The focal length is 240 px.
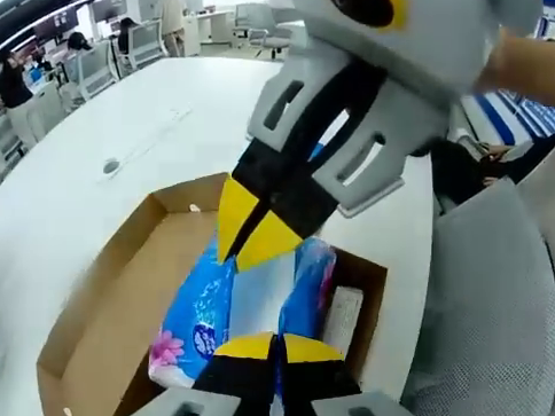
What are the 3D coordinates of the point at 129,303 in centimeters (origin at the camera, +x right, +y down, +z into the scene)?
(-15.6, 9.7, 20.4)

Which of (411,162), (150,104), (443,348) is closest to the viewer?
(443,348)

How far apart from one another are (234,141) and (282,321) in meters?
0.392

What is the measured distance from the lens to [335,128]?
1.610 ft

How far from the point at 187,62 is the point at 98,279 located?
953mm

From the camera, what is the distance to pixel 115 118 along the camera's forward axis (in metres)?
0.548

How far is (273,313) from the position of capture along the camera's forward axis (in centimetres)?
12.4

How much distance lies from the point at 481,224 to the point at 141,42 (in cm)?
310.0

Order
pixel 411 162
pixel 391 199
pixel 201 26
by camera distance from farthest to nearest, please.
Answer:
1. pixel 201 26
2. pixel 411 162
3. pixel 391 199

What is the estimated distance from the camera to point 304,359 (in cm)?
7.6

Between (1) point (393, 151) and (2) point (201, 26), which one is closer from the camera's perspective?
(1) point (393, 151)

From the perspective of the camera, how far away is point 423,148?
0.084m

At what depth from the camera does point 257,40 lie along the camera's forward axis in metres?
2.393

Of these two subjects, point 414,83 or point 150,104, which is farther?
point 150,104

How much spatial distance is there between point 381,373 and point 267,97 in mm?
281

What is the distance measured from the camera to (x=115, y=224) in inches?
12.73

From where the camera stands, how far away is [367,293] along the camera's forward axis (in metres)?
0.209

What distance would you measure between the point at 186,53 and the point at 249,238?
4110 mm

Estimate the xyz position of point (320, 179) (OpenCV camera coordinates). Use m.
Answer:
(0.018, -0.012, 0.099)

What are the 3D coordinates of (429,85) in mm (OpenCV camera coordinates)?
(54, -45, 66)

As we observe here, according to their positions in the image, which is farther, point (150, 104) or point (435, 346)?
point (150, 104)

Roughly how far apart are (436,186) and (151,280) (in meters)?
1.007

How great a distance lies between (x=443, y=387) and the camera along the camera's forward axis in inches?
6.75
